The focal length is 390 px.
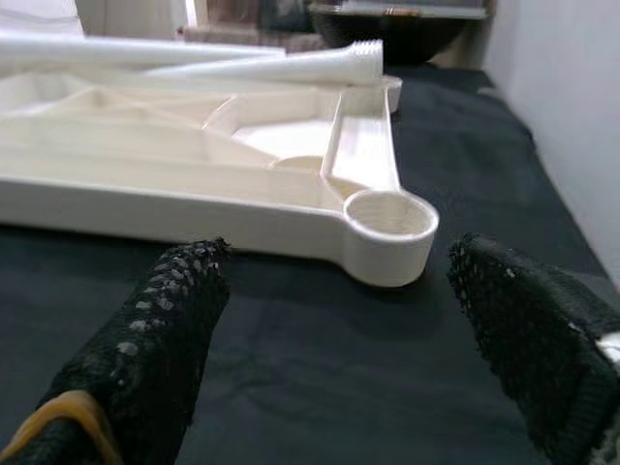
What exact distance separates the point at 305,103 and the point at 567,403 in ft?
1.403

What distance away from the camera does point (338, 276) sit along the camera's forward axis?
0.235 m

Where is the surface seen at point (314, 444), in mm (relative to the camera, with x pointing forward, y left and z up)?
(151, -2, -86)

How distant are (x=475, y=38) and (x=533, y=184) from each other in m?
0.537

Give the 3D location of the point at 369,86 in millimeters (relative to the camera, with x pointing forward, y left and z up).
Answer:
(455, -72, 166)

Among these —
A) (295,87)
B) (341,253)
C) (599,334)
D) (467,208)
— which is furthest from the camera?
(295,87)

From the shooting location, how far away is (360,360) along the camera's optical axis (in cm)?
18.4

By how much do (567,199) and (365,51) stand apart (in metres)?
0.263

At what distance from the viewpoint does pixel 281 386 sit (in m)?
0.173

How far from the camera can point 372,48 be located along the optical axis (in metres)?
0.444

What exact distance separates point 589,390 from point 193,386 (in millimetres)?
66

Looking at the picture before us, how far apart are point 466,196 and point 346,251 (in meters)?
0.169

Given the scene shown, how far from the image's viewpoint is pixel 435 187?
0.348 metres

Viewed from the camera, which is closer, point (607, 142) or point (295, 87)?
point (607, 142)

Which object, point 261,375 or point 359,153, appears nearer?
point 261,375

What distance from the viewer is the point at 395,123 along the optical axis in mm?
499

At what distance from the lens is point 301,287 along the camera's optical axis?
225mm

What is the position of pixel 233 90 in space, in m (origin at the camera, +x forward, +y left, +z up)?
(0.449, 0.087, 0.159)

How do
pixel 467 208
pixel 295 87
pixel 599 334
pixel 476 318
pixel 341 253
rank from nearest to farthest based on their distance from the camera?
pixel 599 334 < pixel 476 318 < pixel 341 253 < pixel 467 208 < pixel 295 87

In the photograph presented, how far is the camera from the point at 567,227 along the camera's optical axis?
0.304 meters

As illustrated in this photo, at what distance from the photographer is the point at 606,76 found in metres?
0.342

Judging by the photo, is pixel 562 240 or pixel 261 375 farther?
pixel 562 240

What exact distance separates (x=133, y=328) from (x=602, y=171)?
39.2 centimetres
